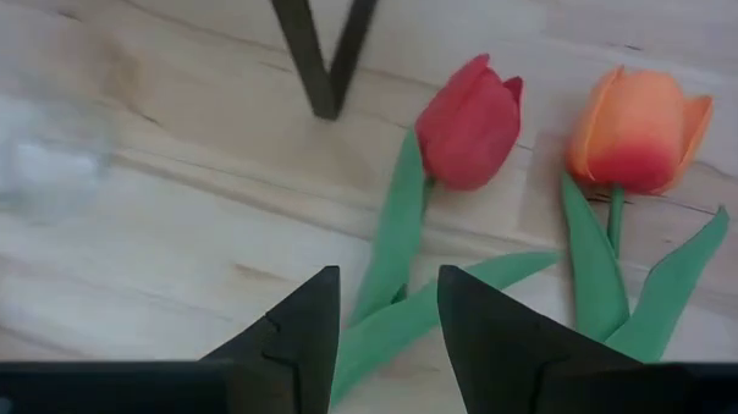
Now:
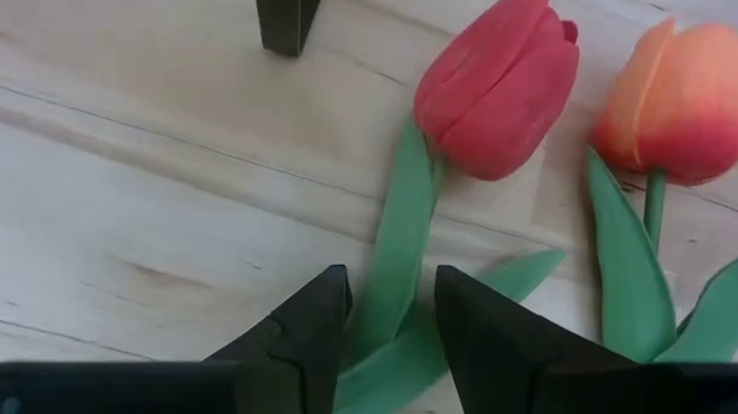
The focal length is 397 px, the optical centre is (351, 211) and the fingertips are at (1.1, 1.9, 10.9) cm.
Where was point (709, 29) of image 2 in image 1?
[639, 75]
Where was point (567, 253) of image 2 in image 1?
[548, 253]
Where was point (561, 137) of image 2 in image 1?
[542, 161]
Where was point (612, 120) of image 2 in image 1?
[573, 146]
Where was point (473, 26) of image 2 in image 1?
[447, 84]
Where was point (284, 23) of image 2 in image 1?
[323, 96]
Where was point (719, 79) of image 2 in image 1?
[647, 112]
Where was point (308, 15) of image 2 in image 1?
[341, 88]
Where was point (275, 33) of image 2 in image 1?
[319, 104]
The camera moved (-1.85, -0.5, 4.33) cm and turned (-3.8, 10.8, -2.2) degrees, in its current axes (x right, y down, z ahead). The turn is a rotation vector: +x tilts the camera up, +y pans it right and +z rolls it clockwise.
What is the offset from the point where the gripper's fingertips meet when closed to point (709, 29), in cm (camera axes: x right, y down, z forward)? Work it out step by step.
In image 1: (639, 75)
Lens distortion: small
Corrected for the turn = (639, 75) rotated by (3.8, -10.8, 2.2) degrees = (547, 70)
Parallax in x = 547 - 709 = -162 px
Pixels from centre = 547 - 351 = 196 px
Depth = (focal length * move right - pixels from centre * move ahead) / parallax = (397 * (-1.85) - 196 * 4.33) / (-162) = (-734.45 - 848.68) / (-162) = -1583.13 / (-162) = 9.8 cm
Right of the camera = (x - centre x) * depth / focal length = (709 - 351) * 9.8 / 397 = 8.8 cm
Down from the camera = (y - centre y) * depth / focal length = (29 - 211) * 9.8 / 397 = -4.5 cm
From the fingertips = (right, down, depth) - fingertips = (8.8, -4.5, 9.8) - (1.1, 1.9, 10.9) = (7.7, -6.4, -1.1) cm
Between the fingers? no
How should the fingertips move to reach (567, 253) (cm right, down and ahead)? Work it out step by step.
In image 1: (548, 253)
Lens distortion: small
Corrected for the turn = (548, 253) rotated by (3.8, -10.8, 2.2) degrees = (460, 230)
Parallax in x = 460 - 567 = -107 px
Pixels from centre = 460 - 351 = 109 px
Depth = (focal length * move right - pixels from centre * move ahead) / parallax = (397 * (-1.85) - 109 * 4.33) / (-107) = (-734.45 - 471.97) / (-107) = -1206.42 / (-107) = 11.3 cm
Right of the camera = (x - centre x) * depth / focal length = (567 - 351) * 11.3 / 397 = 6.1 cm
Down from the camera = (y - centre y) * depth / focal length = (253 - 211) * 11.3 / 397 = 1.2 cm
From the fingertips = (right, down, depth) - fingertips = (6.1, 1.2, 11.3) - (1.1, 1.9, 10.9) = (5.0, -0.7, 0.4) cm
Between the fingers? no
